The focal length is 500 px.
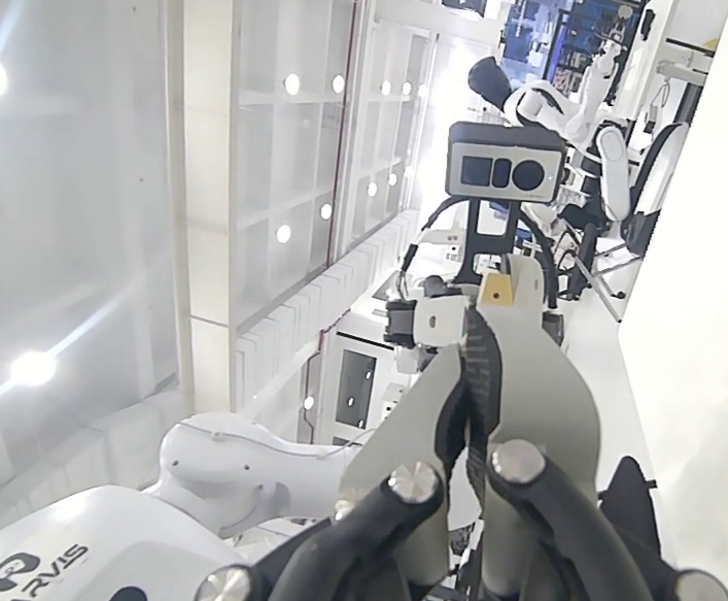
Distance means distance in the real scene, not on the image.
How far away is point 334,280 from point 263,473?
5572mm

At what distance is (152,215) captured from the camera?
162.41 inches

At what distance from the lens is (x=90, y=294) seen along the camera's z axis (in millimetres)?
3830

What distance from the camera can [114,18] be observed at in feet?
11.50

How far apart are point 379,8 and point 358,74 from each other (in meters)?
0.84

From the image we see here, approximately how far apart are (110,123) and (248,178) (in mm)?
1313

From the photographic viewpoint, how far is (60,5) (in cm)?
320.8

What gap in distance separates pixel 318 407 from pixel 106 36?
4.10 meters

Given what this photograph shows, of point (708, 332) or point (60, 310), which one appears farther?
point (60, 310)

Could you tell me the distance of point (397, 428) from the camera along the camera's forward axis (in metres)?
0.10

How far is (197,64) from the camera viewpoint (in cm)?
386.6

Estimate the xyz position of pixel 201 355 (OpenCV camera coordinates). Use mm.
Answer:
(-1382, 487, 4589)

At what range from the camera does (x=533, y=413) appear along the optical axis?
90 millimetres

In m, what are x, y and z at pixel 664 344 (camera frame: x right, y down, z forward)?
(0.398, 0.056, 0.592)

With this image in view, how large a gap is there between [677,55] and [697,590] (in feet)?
11.21

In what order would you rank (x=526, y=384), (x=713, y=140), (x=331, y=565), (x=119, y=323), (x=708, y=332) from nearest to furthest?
(x=331, y=565)
(x=526, y=384)
(x=708, y=332)
(x=713, y=140)
(x=119, y=323)

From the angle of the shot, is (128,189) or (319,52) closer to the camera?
(128,189)

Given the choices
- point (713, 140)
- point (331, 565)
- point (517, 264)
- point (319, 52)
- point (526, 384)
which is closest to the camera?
point (331, 565)

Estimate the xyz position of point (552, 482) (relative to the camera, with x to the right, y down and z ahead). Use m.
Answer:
(0.030, 0.030, 0.074)

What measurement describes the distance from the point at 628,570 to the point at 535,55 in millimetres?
5723

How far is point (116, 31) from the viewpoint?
354.7cm

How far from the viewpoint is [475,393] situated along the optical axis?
4.07 inches
